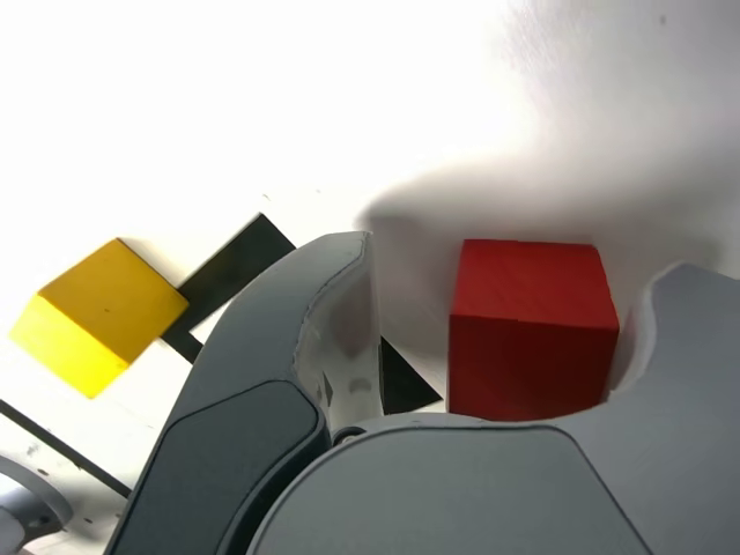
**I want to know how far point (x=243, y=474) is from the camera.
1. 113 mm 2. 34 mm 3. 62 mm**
3

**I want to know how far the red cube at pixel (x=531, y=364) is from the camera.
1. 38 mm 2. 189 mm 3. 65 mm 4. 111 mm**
4

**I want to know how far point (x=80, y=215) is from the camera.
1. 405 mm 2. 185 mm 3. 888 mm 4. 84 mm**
2

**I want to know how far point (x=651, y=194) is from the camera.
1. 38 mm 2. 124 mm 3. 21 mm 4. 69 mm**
2

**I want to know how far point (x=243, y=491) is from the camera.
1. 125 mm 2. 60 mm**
2

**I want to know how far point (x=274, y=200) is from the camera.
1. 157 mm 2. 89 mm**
1

